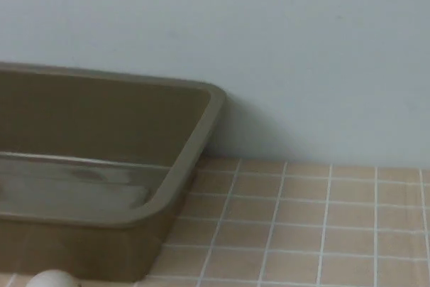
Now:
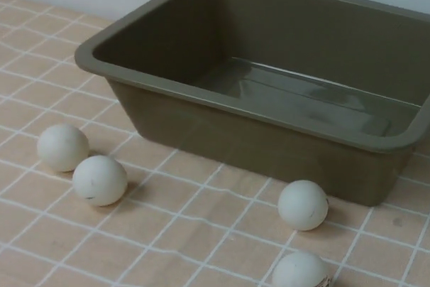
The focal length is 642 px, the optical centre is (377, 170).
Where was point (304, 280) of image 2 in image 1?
out of view
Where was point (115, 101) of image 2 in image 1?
out of view
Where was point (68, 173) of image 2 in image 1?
out of view
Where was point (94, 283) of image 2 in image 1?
out of view
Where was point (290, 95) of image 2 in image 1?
[34, 181]
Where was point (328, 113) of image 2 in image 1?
[79, 192]
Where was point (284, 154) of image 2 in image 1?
[23, 246]
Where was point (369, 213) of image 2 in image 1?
out of view
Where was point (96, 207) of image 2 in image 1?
out of view
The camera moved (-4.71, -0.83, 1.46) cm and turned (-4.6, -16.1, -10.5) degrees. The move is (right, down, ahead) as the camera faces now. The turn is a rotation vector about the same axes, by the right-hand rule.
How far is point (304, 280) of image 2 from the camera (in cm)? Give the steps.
Same point in image 1: out of view, so can't triangulate
Depth by eye ~ 44.2 cm
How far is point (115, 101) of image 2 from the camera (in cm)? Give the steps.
Same point in image 1: out of view, so can't triangulate
Depth by eye ~ 66.2 cm
